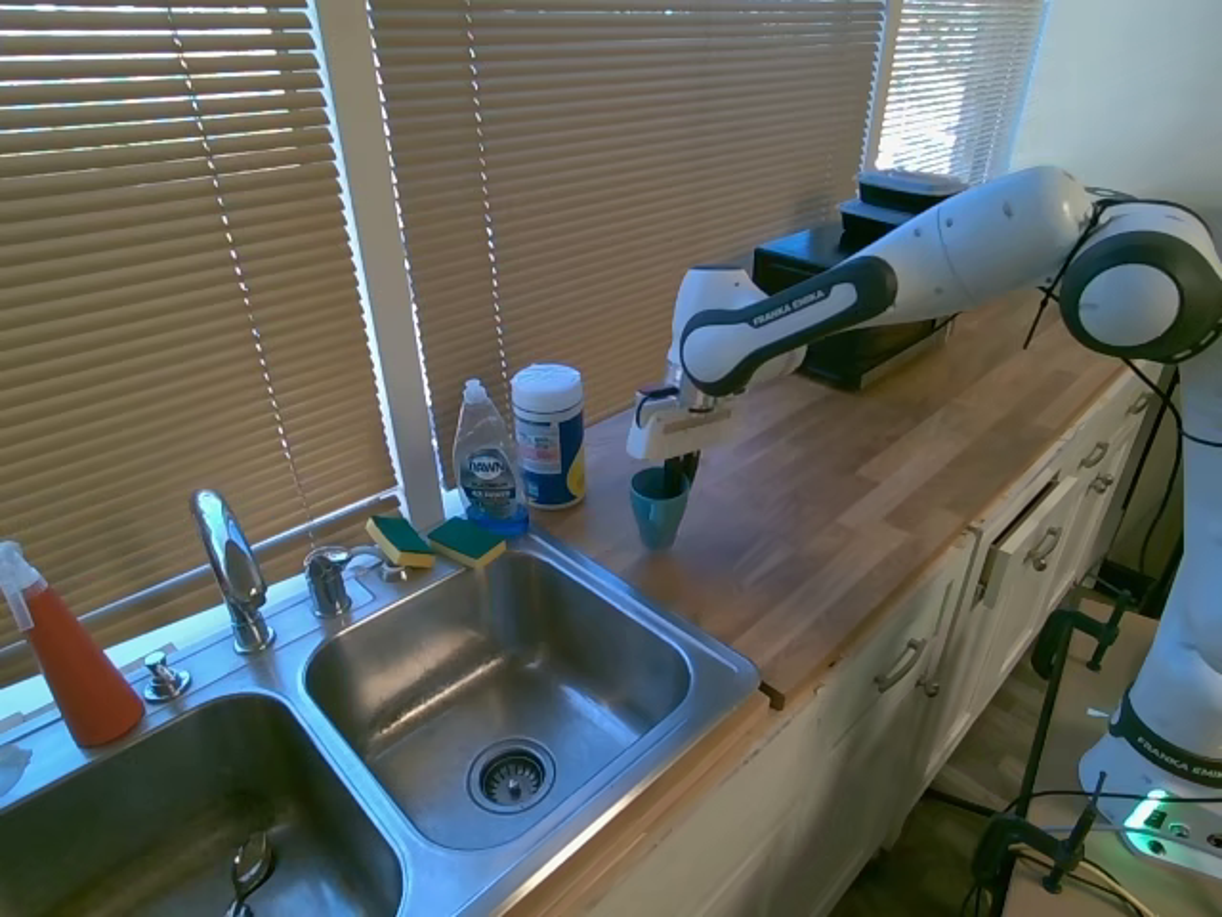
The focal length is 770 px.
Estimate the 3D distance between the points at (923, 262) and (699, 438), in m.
0.398
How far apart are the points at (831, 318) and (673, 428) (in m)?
0.295
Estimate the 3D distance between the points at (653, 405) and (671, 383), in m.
0.043
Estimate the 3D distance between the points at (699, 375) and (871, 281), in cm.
20.9
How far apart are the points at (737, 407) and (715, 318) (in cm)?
25.9
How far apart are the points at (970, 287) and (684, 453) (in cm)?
43.2
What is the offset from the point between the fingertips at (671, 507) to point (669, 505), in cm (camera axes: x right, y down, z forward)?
-0.4, -0.3, -1.0
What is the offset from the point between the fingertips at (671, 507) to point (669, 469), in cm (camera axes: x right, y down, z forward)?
-0.6, -5.6, -3.9
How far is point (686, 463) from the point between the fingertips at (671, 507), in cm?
7.6
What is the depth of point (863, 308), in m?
0.758
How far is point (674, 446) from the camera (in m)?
1.026
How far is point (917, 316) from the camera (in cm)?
77.5
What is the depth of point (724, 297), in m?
0.942
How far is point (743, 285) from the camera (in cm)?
93.5
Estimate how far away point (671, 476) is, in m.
1.072
